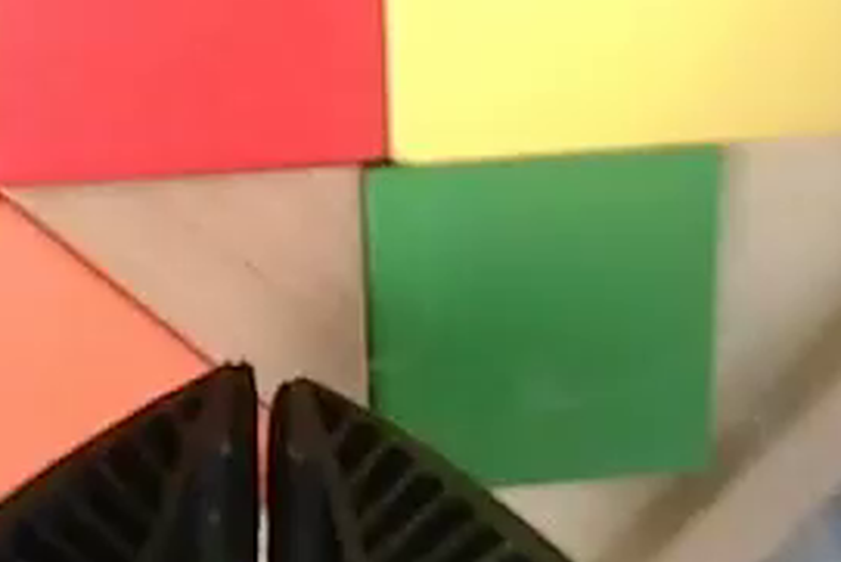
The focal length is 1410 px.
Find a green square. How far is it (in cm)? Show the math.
Pixel: (541, 293)
Opposite edges: (369, 325), (710, 312)
Apparent size = √((710 − 369)² + (325 − 312)²) = 341 px
Actual size ≈ 3.5 cm
Depth = focal length × actual size / apparent size = 1410 × 3.5 / 341 = 14.5 cm
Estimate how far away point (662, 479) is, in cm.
15.8
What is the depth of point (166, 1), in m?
0.133
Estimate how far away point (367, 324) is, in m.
0.144
